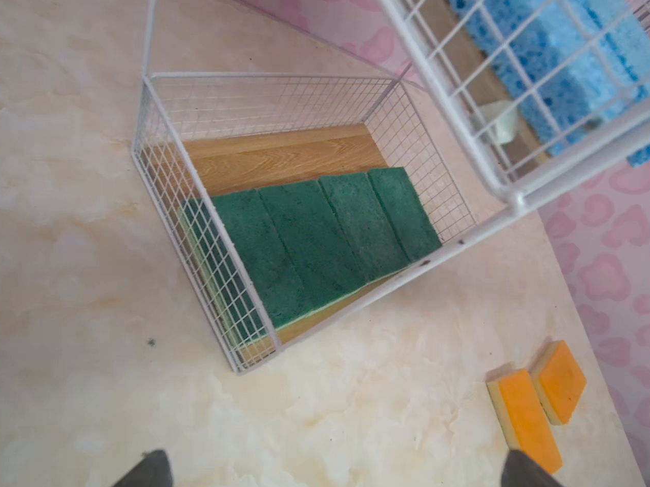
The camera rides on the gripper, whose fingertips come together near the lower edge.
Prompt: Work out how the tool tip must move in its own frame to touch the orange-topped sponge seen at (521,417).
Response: 23.6 centimeters right; 25.1 centimeters down; 23.9 centimeters forward

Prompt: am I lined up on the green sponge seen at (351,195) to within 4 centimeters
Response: yes

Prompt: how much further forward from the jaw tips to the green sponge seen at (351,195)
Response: 30.7 centimeters

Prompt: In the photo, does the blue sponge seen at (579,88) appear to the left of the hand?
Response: no

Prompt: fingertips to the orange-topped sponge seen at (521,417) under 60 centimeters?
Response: yes

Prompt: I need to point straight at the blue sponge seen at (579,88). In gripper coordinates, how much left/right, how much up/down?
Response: 6.3 centimeters right; 8.8 centimeters up

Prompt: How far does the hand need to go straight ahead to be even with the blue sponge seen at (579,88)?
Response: 3.4 centimeters

